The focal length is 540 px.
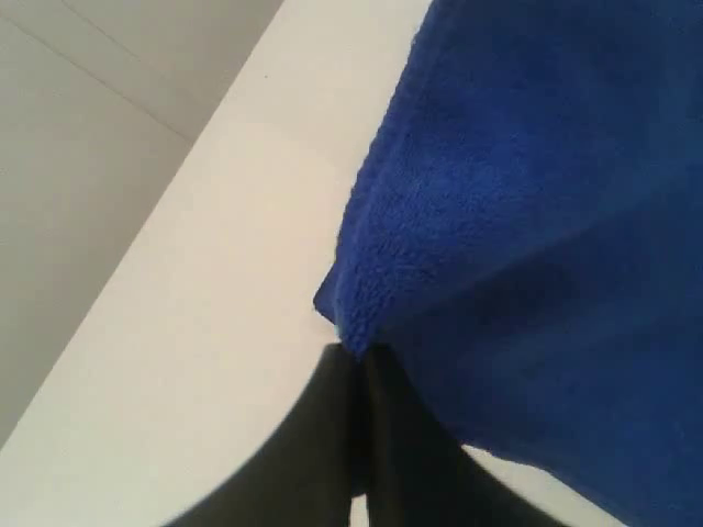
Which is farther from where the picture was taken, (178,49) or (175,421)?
(178,49)

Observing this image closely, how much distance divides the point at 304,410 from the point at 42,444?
0.538 meters

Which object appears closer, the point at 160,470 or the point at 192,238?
the point at 160,470

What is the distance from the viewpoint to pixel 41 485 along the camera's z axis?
494mm

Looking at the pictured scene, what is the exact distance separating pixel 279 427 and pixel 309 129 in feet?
1.377

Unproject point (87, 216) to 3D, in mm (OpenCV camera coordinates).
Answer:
(-368, -32, 766)

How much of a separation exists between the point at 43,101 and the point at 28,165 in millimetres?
82

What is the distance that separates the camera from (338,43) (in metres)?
0.502

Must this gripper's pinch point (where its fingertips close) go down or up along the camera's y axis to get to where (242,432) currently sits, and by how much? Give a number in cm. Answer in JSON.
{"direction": "down", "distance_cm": 11.3}

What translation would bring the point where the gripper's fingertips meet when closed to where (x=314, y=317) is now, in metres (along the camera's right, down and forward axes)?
(-0.028, 0.028, 0.288)

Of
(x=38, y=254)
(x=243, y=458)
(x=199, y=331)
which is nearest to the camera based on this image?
(x=243, y=458)

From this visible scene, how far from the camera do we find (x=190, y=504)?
40.6 centimetres

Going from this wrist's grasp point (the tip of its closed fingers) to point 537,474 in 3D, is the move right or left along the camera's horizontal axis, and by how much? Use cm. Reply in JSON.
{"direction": "right", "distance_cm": 10.3}

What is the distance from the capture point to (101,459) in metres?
0.469

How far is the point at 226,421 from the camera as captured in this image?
41.7 centimetres

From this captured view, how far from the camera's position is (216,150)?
21.10 inches

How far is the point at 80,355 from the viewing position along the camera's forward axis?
53.2 cm

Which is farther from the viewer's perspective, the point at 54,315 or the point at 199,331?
the point at 54,315

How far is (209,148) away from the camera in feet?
1.783

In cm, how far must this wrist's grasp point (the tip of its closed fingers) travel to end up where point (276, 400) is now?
30.1

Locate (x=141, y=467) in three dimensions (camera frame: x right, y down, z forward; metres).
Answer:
(-0.169, 0.185, 0.444)

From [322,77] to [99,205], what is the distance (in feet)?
1.455

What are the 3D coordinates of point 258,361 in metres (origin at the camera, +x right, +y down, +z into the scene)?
(-0.071, 0.095, 0.422)

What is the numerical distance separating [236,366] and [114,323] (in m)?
0.165

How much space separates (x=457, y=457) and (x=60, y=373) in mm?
560

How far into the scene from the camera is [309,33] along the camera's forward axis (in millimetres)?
529

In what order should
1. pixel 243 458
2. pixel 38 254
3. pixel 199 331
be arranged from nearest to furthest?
pixel 243 458
pixel 199 331
pixel 38 254
